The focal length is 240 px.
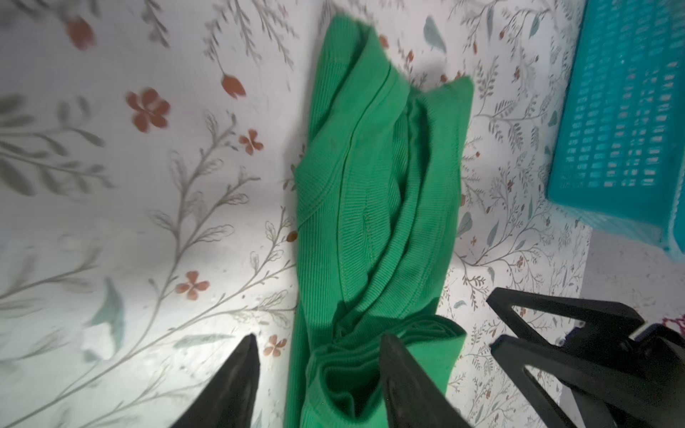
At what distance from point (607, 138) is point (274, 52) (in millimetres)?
384

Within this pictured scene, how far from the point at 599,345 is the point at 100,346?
27.5cm

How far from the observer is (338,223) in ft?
0.463

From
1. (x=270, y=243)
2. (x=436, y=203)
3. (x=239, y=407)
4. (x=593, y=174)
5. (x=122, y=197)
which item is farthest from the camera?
(x=593, y=174)

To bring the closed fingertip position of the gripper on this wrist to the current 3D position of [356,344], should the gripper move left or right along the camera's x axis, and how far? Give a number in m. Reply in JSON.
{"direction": "right", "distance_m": 0.022}

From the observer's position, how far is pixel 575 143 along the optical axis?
29.9 cm

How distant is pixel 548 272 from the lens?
34.6cm

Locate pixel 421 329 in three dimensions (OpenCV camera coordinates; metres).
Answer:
(0.069, 0.078, 0.169)

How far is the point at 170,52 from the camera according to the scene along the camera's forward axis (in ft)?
0.343

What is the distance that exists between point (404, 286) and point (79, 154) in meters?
0.185

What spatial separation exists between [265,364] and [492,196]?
0.257 meters

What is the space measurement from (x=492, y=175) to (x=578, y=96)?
195 millimetres

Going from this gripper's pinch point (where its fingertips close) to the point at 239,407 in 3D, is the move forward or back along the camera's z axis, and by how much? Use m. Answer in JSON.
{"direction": "back", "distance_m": 0.020}

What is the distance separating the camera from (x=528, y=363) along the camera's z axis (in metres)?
0.146

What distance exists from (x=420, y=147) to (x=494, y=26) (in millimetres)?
154

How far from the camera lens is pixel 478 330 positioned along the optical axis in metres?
0.264

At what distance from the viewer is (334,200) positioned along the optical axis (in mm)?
138

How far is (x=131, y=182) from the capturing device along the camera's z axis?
0.338 feet

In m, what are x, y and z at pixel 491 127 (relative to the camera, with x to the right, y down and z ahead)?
(0.164, -0.078, 0.233)

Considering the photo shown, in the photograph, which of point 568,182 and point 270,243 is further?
point 568,182

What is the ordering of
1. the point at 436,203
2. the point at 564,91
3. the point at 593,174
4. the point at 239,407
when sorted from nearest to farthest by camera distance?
1. the point at 239,407
2. the point at 436,203
3. the point at 593,174
4. the point at 564,91

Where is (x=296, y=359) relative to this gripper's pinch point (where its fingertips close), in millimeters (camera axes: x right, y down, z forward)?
(-16, 34, 53)

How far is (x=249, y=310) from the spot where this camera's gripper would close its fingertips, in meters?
0.057

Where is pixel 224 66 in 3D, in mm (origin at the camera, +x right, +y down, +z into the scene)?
(-48, -66, 116)

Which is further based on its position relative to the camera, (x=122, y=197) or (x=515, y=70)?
(x=515, y=70)

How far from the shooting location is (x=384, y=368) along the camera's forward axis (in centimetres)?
9.0

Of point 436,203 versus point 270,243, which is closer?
point 270,243
